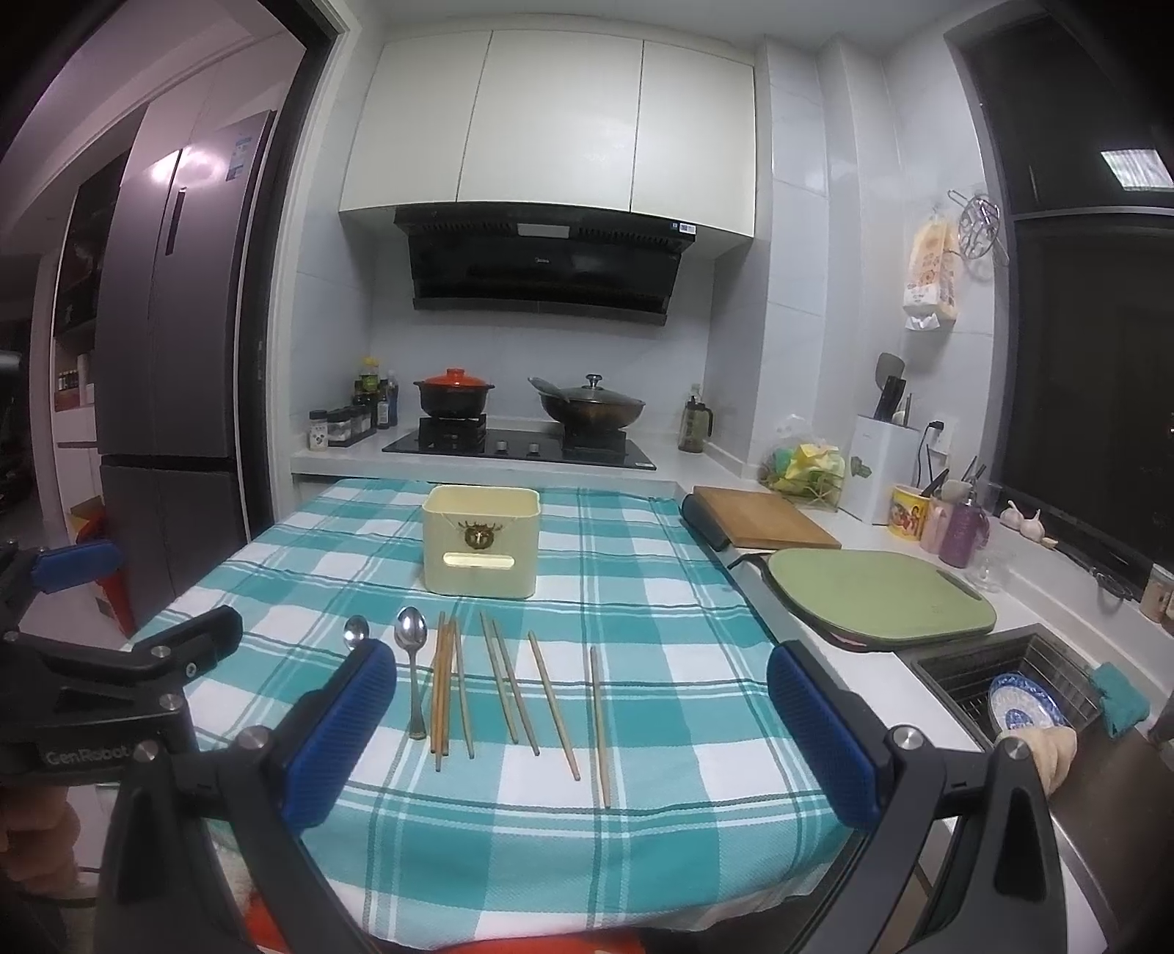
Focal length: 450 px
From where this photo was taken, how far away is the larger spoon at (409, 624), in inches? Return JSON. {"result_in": 19.4}
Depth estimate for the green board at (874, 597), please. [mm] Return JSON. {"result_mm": 528}
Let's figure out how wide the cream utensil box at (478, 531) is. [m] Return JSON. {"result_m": 0.154}
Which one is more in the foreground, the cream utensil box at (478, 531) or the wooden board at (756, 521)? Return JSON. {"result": "cream utensil box"}
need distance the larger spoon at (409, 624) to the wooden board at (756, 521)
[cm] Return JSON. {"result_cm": 61.4}
